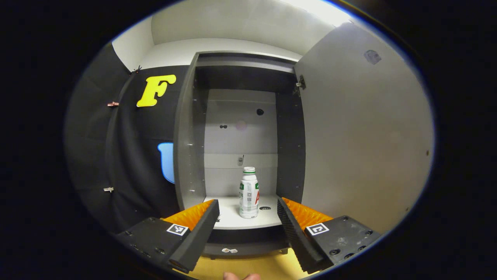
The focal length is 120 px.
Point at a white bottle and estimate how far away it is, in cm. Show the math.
Position in the image: (249, 192)
Endpoints: (239, 192), (259, 192)
Size in the image = 259 - 239 = 20 px
Actual size ≈ 6.2 cm
Depth = focal length · actual size / size in the image = 120 · 6.2 / 20 = 37.2 cm
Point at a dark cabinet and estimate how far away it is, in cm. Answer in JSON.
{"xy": [186, 155], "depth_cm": 31.9}
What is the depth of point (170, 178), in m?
0.624
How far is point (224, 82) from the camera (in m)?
0.479
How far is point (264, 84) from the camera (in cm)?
49.9
